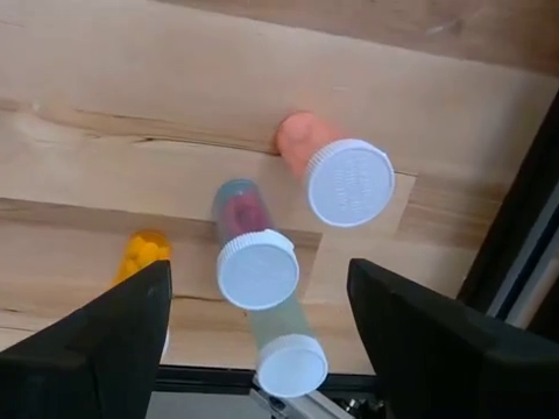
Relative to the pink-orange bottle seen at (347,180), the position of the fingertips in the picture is lower.
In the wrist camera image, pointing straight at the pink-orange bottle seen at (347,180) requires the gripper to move up.
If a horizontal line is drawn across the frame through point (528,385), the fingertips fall above it.
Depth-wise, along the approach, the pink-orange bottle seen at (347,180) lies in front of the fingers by 1.0 cm.
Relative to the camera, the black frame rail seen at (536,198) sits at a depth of 17.6 cm.
